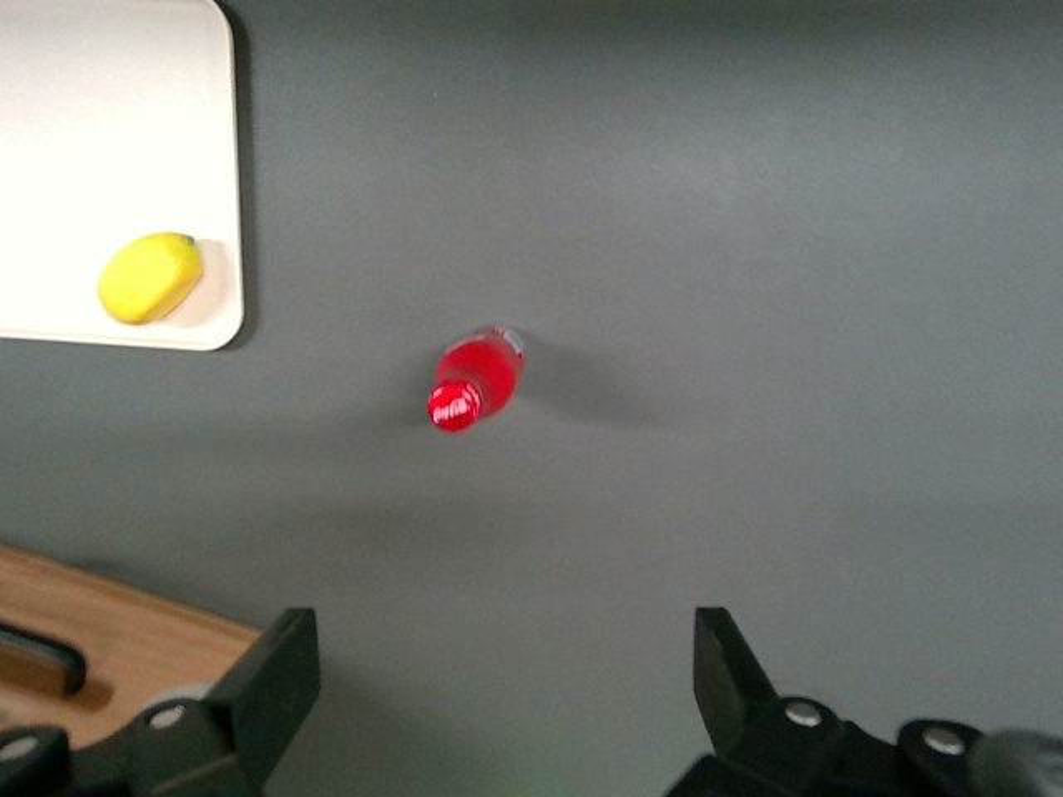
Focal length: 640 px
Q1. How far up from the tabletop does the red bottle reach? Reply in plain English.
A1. Its top is 18.3 centimeters up.

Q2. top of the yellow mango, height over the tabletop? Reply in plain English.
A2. It reaches 4.8 centimeters.

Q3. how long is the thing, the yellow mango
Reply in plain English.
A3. Maybe 8.2 centimeters.

